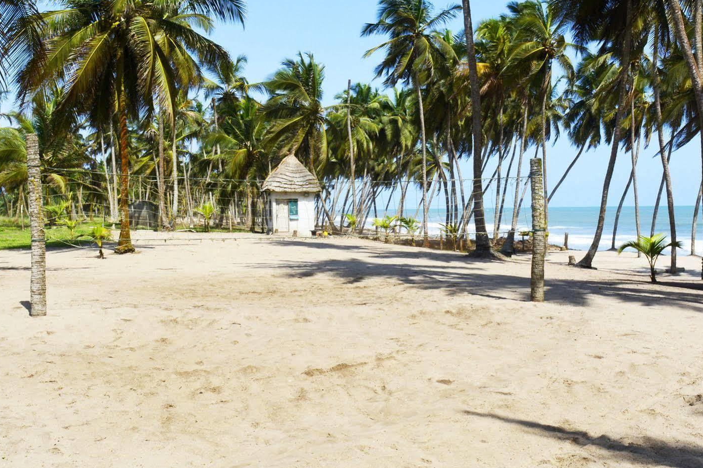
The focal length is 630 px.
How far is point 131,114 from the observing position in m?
18.8

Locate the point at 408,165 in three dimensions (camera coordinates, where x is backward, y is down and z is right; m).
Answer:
(-53.37, -5.78, 4.74)

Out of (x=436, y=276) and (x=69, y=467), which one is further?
(x=436, y=276)

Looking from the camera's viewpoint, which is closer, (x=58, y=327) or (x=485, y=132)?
(x=58, y=327)

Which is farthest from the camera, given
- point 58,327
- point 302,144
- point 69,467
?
point 302,144

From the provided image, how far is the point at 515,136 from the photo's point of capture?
39.6 m

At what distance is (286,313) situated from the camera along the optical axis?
8918 mm

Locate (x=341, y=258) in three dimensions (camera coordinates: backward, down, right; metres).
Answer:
(-16.47, 0.66, -0.27)

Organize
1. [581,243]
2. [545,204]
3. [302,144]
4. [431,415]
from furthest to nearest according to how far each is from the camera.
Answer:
[581,243], [302,144], [545,204], [431,415]

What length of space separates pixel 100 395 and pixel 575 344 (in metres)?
5.14

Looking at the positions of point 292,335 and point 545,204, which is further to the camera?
point 545,204

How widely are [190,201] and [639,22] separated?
848 inches

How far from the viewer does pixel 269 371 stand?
660cm

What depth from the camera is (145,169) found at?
42.5 metres

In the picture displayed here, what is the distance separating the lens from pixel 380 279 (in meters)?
12.0

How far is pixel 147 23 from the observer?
15749 mm

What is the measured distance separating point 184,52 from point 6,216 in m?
37.4

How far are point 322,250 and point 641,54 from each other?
16.0m

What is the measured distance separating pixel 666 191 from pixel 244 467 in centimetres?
2058

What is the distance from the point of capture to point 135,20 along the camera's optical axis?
51.6 feet

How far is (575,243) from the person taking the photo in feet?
180

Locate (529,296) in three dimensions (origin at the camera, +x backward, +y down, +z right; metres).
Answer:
(-9.94, 0.99, 2.79)

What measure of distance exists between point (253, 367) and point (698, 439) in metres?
4.15
